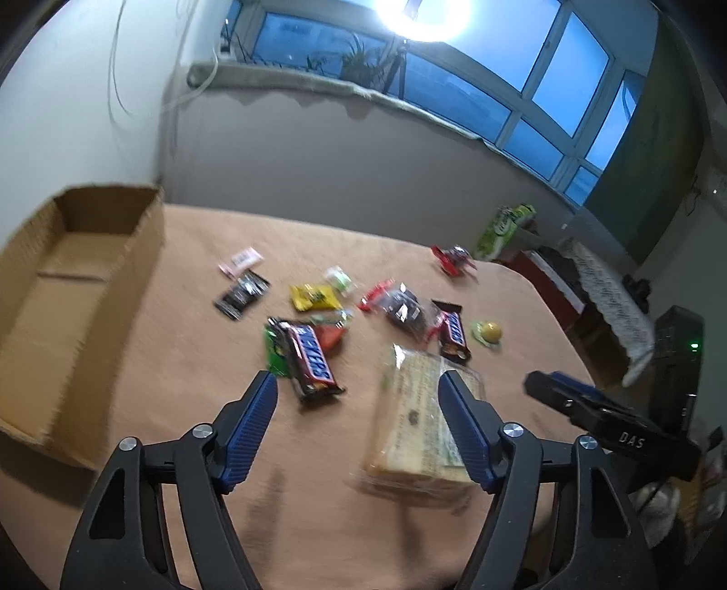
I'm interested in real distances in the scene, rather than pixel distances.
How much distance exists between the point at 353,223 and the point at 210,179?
452mm

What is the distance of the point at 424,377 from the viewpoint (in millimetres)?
205

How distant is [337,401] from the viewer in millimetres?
204

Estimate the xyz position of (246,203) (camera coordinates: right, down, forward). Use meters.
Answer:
(-0.321, -0.283, 0.724)

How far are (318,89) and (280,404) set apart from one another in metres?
0.684

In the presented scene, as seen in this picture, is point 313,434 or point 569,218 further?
point 569,218

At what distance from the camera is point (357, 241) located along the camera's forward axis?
0.370 meters

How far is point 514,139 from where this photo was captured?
140.3 cm

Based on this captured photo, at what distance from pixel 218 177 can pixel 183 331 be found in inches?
24.70

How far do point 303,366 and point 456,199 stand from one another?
838mm

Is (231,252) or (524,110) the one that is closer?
(231,252)

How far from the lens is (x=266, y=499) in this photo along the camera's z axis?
0.134 metres

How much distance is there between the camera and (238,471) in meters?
0.068

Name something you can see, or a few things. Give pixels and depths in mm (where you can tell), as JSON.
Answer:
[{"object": "green carton", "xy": [505, 231], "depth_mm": 884}, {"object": "dark clear bag", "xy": [403, 310]}, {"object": "open cardboard box", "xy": [68, 291]}, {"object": "pale cracker pack", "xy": [418, 422], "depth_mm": 175}, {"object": "yellow packet", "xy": [313, 297], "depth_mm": 261}, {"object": "black sachet", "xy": [240, 295], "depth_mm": 232}]

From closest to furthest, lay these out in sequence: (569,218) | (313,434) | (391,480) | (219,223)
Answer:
(391,480), (313,434), (219,223), (569,218)

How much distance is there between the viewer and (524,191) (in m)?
0.846

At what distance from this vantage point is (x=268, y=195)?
722 millimetres

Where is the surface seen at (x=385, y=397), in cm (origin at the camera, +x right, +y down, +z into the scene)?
(2.0, 7.5, 20.8)
